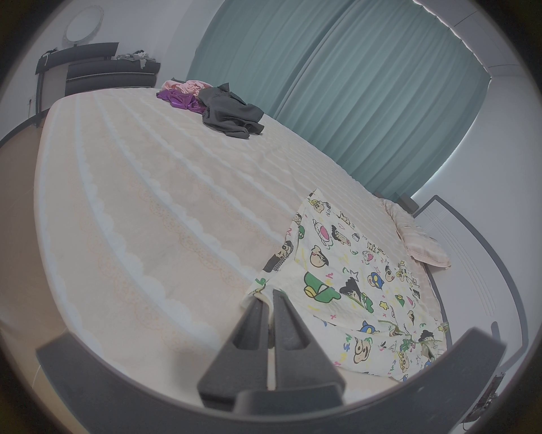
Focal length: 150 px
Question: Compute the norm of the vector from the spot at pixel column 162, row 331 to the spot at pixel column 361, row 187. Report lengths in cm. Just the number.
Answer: 129.9

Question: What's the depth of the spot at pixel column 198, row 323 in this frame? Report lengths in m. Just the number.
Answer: 0.097

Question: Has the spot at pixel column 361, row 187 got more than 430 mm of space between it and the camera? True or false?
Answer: true

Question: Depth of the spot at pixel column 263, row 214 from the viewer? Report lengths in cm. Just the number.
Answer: 23.3

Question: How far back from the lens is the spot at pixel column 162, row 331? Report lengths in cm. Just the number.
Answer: 7.9

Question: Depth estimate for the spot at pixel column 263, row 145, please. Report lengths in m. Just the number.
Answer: 0.473

